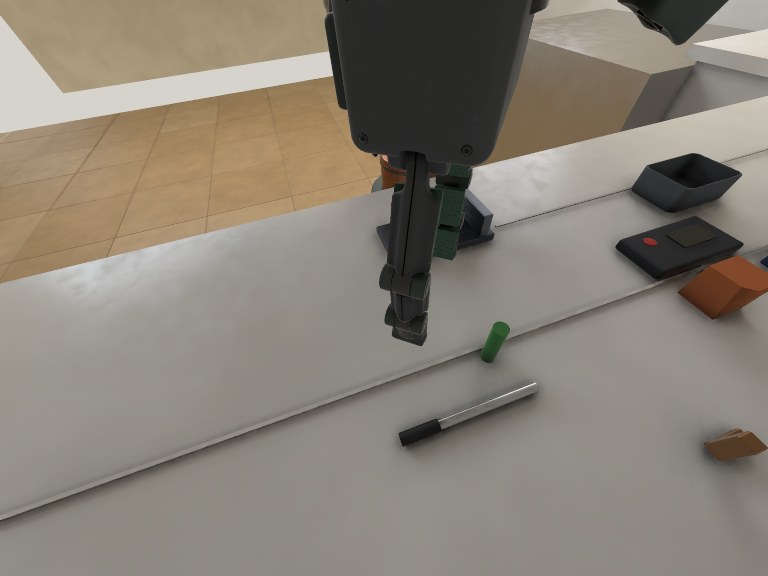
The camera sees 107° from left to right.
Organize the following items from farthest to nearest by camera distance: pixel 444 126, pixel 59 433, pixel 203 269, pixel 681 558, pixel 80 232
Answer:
pixel 80 232, pixel 203 269, pixel 59 433, pixel 681 558, pixel 444 126

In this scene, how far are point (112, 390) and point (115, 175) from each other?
10.826 feet

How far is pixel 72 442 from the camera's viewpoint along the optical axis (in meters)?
0.29

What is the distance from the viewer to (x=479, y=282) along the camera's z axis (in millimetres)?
394

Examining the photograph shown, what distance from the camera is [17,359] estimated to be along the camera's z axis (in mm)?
361

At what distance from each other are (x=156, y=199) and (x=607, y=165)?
2880 millimetres

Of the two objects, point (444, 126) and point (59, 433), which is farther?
point (59, 433)

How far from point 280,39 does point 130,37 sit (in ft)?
7.00

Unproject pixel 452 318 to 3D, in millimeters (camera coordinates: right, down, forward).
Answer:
(87, 39, 360)

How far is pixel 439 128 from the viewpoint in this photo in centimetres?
10.2

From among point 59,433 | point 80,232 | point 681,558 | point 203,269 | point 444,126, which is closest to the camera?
point 444,126

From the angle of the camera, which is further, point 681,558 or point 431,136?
point 681,558

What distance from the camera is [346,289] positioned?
40.0 cm

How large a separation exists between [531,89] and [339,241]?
168.7 cm

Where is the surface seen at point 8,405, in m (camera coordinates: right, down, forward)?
(-0.426, 0.133, 0.323)

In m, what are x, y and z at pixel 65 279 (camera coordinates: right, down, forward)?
(-0.502, -0.013, 0.449)

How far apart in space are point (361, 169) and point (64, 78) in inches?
214.15

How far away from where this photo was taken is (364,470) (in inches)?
10.34

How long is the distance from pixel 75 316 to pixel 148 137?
3.81 meters

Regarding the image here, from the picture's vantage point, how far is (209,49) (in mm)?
4551

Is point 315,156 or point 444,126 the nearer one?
point 444,126

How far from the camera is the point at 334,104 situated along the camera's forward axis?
3.37 metres

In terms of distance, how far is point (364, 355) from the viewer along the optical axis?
335 millimetres
